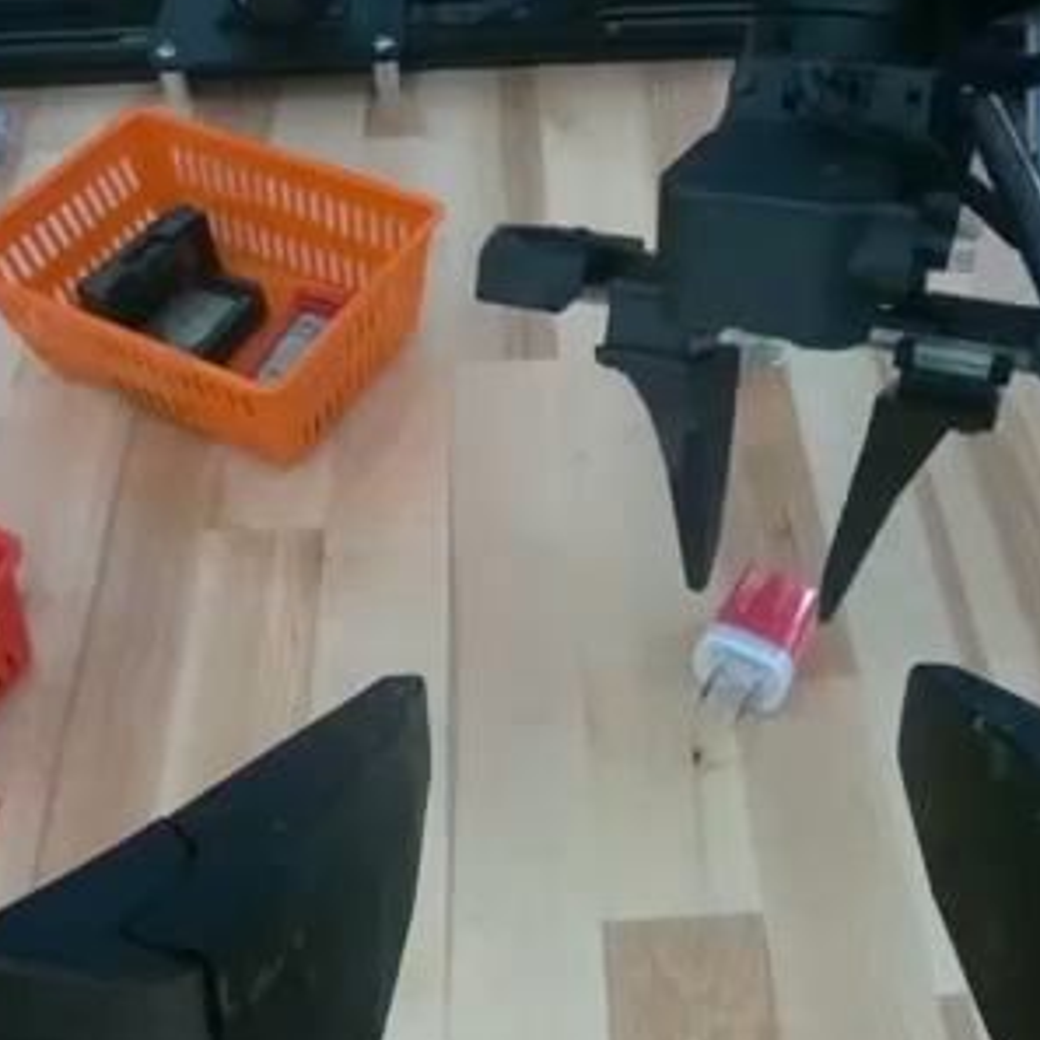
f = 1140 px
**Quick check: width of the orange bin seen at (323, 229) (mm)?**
Approx. 156 millimetres

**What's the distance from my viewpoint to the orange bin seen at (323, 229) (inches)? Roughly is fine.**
Approx. 18 inches

